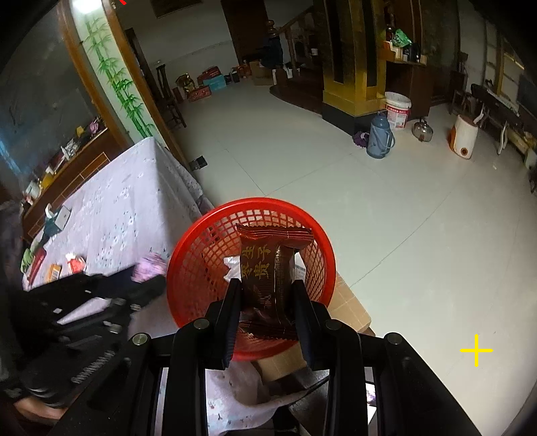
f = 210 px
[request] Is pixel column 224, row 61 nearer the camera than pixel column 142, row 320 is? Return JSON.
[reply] {"result": false}
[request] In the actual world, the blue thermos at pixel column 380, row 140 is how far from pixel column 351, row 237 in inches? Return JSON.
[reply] {"result_in": 32.4}
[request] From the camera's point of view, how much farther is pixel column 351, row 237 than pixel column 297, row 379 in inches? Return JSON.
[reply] {"result_in": 27.7}
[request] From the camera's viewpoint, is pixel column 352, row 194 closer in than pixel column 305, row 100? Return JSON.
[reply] {"result": true}
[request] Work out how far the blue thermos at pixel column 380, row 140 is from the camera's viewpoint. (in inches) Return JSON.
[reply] {"result_in": 49.4}
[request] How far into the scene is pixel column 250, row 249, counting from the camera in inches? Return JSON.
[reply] {"result_in": 4.8}
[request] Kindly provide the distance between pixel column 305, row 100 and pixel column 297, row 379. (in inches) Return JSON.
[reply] {"result_in": 102.0}
